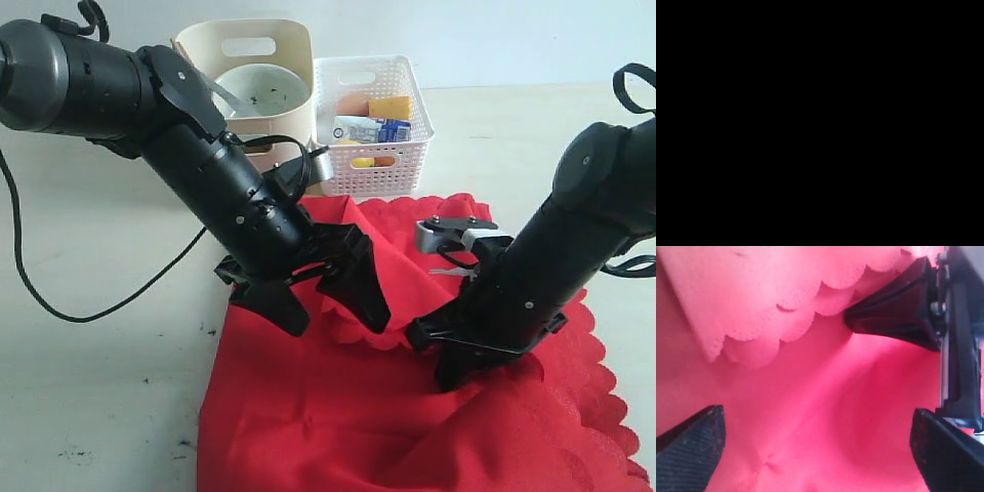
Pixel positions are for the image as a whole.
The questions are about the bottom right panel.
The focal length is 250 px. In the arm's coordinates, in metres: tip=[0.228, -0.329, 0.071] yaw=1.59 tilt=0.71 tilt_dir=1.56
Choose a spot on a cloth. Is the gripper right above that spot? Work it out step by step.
Cloth: pixel (810, 400)
Going straight down, the gripper lands at: (750, 374)
Error right in the image ~ 0.047 m
Error up in the image ~ -0.038 m
Image right, in the arm's axes = (cos(yaw), sin(yaw)) = (cos(1.59), sin(1.59)) = (-0.019, 1.000)
Image up, in the arm's axes = (-sin(yaw), cos(yaw)) = (-1.000, -0.019)
Move = error right * image right + error up * image up = 0.047 * (-0.019, 1.000) + (-0.038) * (-1.000, -0.019) = (0.037, 0.048) m
Target = tip + move = (0.228, -0.329) + (0.037, 0.048) = (0.265, -0.281) m
Distance to move = sqrt(0.037**2 + 0.048**2) = 0.061 m
Lined up (within 0.02 m)? 0.061 >= 0.02, so no
